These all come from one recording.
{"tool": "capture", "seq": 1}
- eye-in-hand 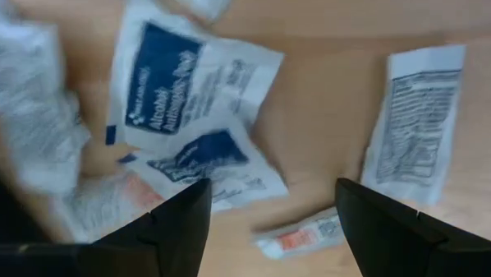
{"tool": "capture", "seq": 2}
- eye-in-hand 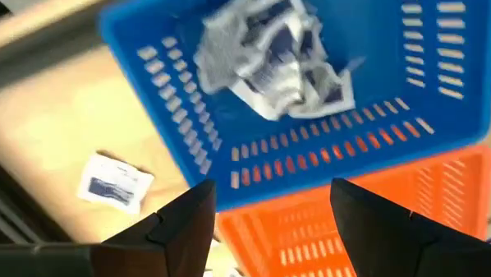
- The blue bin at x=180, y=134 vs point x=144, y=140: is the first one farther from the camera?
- no
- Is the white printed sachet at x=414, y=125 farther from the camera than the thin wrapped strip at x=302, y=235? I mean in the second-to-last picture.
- no
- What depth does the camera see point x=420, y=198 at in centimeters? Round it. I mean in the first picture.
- Point x=420, y=198 has a depth from the camera of 11 centimeters.
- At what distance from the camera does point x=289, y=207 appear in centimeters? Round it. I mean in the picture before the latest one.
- The depth of point x=289, y=207 is 12 centimeters.
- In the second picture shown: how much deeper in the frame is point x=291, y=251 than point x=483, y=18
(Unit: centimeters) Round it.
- Along the depth axis, point x=291, y=251 lies beyond point x=483, y=18 by 13 centimeters.
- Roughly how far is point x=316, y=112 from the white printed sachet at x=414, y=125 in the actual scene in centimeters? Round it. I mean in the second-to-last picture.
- The Euclidean distance from point x=316, y=112 to the white printed sachet at x=414, y=125 measures 3 centimeters.
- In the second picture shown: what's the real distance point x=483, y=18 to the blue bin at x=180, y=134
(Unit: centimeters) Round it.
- In the real scene, point x=483, y=18 and the blue bin at x=180, y=134 are separated by 14 centimeters, point to point.
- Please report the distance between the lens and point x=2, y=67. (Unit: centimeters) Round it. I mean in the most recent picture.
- The distance between the camera and point x=2, y=67 comes out to 15 centimeters.
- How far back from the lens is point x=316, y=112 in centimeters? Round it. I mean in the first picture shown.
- Point x=316, y=112 lies at roughly 9 centimeters from the camera.
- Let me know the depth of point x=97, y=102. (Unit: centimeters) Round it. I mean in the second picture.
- From where the picture was taken, point x=97, y=102 is about 18 centimeters away.
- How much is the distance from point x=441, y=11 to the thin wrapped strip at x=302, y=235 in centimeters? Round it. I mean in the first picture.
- Straight-line distance, point x=441, y=11 to the thin wrapped strip at x=302, y=235: 10 centimeters.
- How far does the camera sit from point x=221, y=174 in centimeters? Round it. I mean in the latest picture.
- From the lens, point x=221, y=174 is about 16 centimeters away.
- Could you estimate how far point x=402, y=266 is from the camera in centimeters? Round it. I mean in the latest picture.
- Measured from the camera, point x=402, y=266 is 6 centimeters away.
